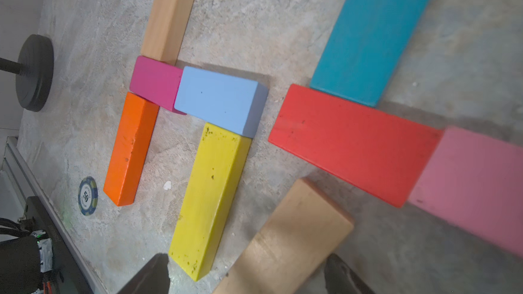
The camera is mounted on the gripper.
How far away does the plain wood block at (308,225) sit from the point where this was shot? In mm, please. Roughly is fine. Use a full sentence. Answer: Measured from the camera, the plain wood block at (308,225) is 92 mm away.
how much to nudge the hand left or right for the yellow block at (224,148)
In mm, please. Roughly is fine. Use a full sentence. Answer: The left-right offset of the yellow block at (224,148) with respect to the end effector is 13 mm to the left.
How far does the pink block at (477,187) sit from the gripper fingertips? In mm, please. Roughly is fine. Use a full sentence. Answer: The gap from the gripper tips to the pink block at (477,187) is around 89 mm.
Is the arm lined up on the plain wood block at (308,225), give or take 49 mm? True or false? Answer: True.
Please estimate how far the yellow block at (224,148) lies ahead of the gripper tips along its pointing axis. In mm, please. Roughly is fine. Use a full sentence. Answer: Depth-wise, along the approach, the yellow block at (224,148) lies in front of the fingers by 42 mm.
